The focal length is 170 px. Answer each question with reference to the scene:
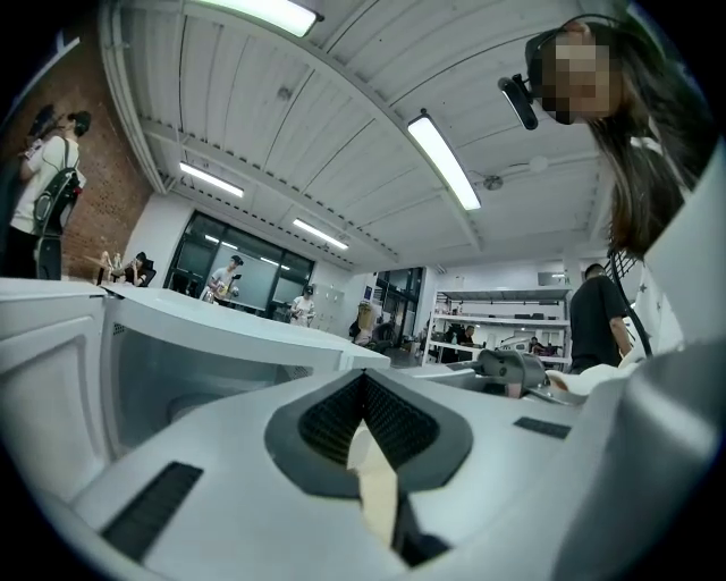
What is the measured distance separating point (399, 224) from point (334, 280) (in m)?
2.569

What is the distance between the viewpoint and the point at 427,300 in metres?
4.615

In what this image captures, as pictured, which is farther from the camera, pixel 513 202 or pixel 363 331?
pixel 363 331

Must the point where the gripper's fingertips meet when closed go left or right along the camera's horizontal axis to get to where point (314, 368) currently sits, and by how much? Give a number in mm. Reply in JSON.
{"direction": "left", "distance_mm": 87}

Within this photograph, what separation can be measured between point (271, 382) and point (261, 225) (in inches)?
169.16

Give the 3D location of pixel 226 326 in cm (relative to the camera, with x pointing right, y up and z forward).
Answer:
(-18.8, -5.3, 19.6)

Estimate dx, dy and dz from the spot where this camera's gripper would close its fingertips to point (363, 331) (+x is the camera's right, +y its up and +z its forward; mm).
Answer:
(4, -1297, 5024)

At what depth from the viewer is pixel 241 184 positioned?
7.845 feet

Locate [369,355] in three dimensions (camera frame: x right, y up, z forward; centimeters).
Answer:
(1.1, -12.4, 29.8)

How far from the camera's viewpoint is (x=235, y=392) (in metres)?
0.352

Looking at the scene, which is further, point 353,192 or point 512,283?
point 512,283

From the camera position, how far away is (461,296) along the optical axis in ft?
9.332

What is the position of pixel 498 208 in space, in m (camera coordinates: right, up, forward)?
(1.915, 1.129, 1.923)

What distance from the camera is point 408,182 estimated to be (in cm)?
202.0

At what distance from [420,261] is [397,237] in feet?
3.073

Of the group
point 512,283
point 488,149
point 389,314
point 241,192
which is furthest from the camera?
point 389,314

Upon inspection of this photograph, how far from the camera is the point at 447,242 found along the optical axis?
315.1 centimetres

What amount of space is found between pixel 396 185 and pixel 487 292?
2.083m

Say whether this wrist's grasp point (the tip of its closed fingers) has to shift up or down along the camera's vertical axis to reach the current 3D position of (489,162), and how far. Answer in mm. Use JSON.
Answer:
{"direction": "up", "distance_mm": 1415}

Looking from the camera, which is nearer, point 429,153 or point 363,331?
point 429,153

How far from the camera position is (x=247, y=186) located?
2.453 m

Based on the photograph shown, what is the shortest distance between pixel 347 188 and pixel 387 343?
2287 mm

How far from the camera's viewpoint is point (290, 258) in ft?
14.179

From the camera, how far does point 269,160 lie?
77.17 inches

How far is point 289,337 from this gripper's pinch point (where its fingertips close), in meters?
0.213

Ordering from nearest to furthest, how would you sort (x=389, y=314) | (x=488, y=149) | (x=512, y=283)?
(x=488, y=149) < (x=512, y=283) < (x=389, y=314)

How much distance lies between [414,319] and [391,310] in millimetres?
714
